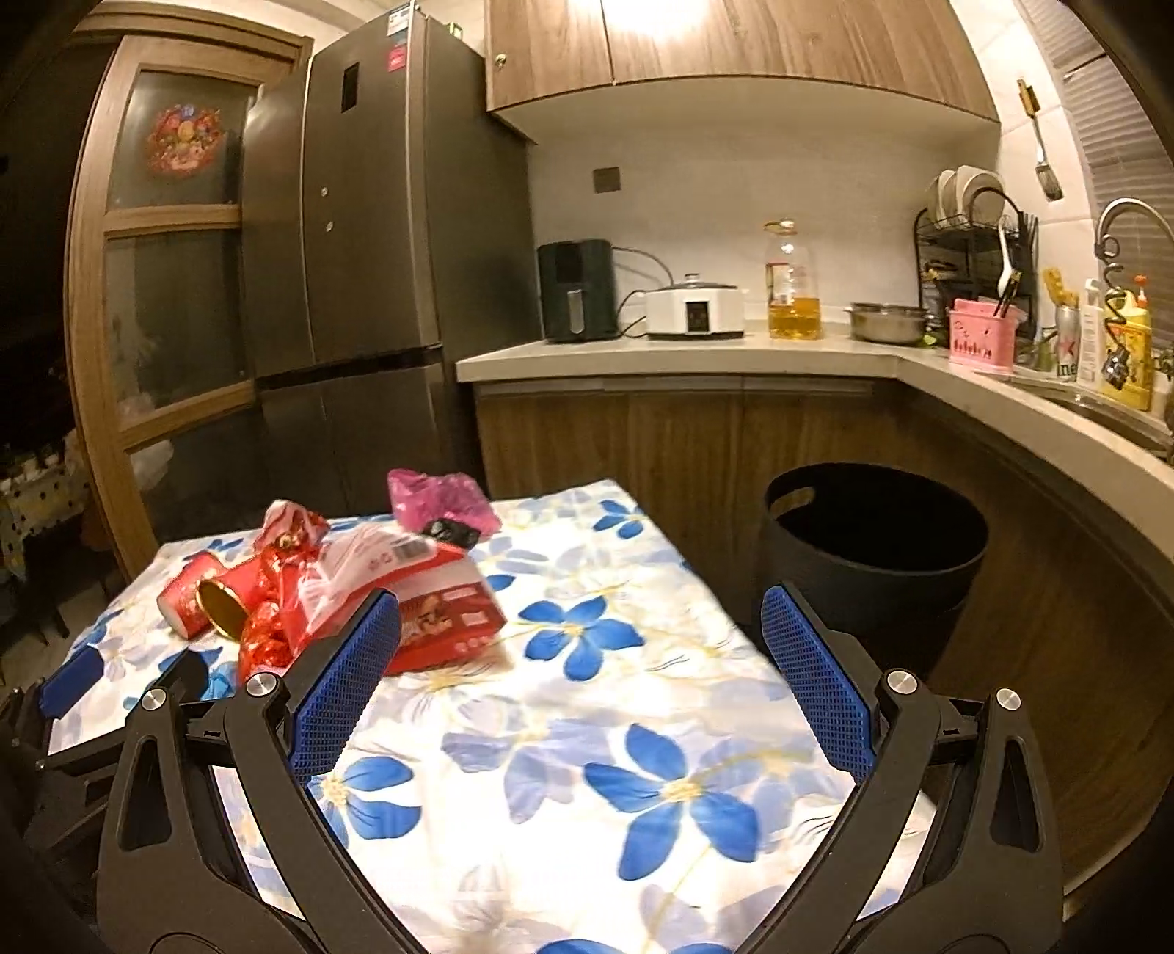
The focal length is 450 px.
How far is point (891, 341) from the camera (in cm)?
98.2
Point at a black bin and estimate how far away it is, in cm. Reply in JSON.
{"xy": [882, 548], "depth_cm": 42.5}
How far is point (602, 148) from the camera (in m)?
1.229
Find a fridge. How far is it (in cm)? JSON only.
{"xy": [389, 236], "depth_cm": 81.6}
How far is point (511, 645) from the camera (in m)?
0.316
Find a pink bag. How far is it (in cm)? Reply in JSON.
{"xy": [422, 498], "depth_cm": 45.8}
